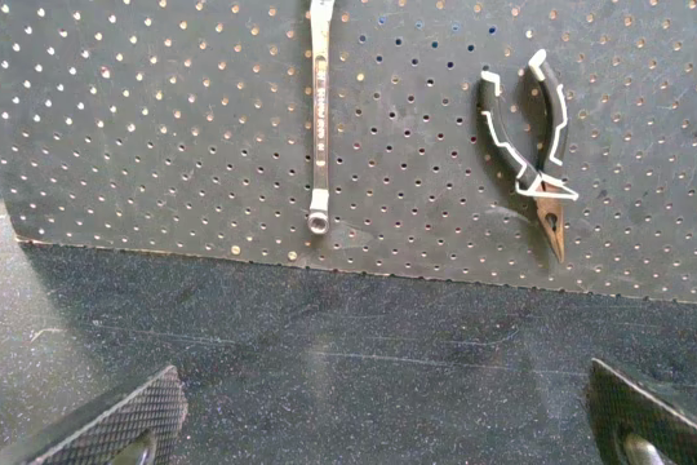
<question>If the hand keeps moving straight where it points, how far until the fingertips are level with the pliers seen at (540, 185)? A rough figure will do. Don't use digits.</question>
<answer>Twenty-four centimetres</answer>
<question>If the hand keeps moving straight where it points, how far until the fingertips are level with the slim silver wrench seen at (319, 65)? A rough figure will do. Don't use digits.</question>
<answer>Twenty-five centimetres</answer>
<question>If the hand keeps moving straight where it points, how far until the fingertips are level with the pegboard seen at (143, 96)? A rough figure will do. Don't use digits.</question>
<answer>Twenty-five centimetres</answer>
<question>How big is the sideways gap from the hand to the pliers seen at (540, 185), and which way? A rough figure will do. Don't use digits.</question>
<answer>Eleven centimetres right</answer>
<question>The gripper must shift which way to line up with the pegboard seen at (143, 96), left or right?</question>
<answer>Left</answer>
